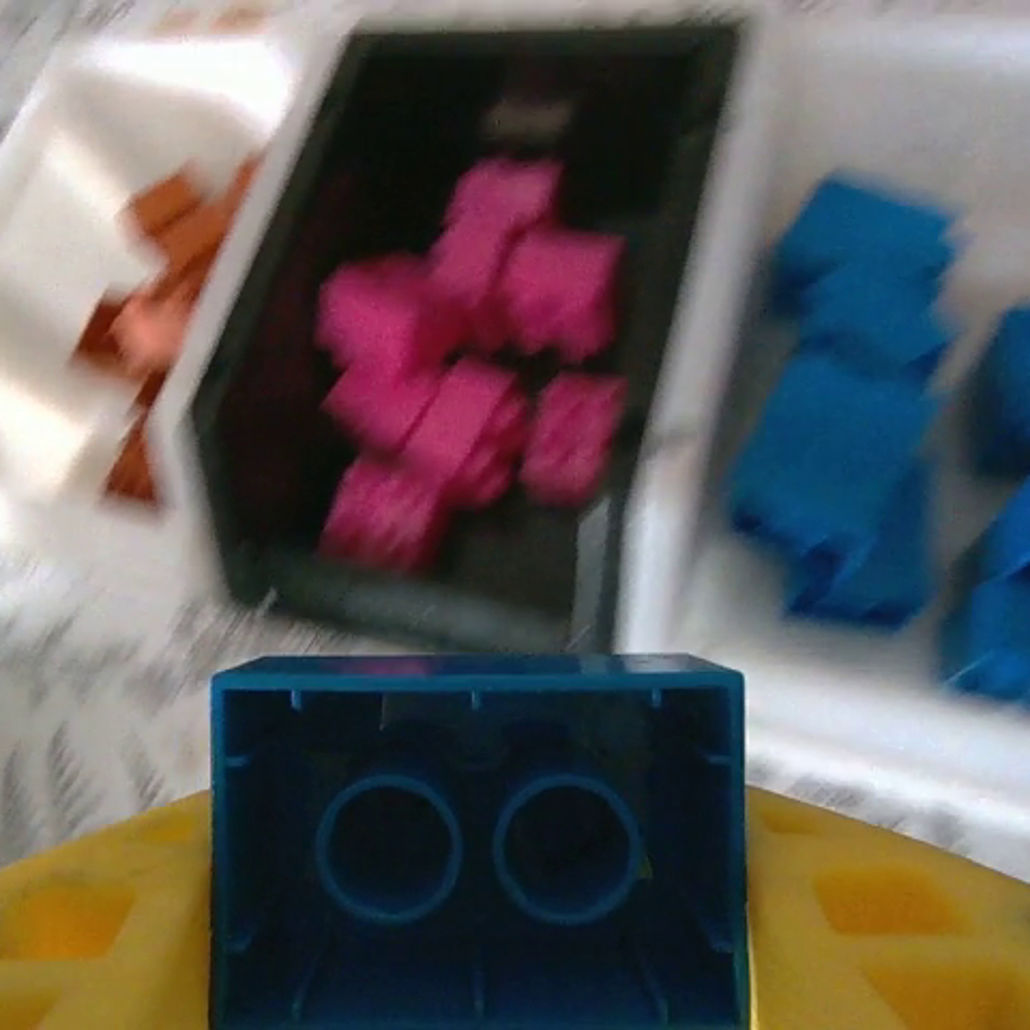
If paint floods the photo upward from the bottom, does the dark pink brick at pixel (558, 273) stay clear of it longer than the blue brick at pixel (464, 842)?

yes

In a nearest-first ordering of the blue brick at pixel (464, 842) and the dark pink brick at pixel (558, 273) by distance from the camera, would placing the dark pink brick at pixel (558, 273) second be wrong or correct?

correct

